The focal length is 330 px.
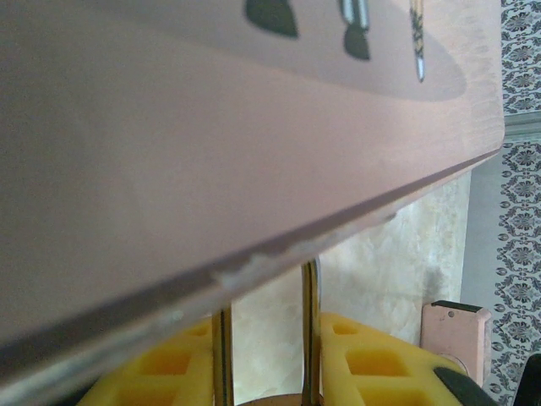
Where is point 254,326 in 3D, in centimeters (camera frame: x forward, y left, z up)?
(15.0, 0.5, -5.4)

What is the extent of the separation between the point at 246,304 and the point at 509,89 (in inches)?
24.59

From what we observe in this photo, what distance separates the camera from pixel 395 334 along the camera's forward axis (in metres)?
0.287

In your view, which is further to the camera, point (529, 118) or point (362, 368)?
point (529, 118)

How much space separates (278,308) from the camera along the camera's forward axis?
163mm

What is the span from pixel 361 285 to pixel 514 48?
0.479 m

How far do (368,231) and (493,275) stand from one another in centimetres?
44.5

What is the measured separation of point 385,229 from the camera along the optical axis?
0.268 meters

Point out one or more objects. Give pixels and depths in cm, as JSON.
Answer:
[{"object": "padlock", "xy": [312, 334], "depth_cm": 7.8}]

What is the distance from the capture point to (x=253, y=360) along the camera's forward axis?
0.150 meters

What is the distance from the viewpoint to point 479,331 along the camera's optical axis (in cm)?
31.0

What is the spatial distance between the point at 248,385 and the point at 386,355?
9.7 centimetres

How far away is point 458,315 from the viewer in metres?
0.324

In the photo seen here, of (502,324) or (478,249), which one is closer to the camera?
(502,324)

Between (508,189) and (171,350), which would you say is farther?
(508,189)

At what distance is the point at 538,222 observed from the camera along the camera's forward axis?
54.1cm

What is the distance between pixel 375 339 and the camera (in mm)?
73

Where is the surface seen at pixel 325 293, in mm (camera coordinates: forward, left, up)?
(197, -36, -52)
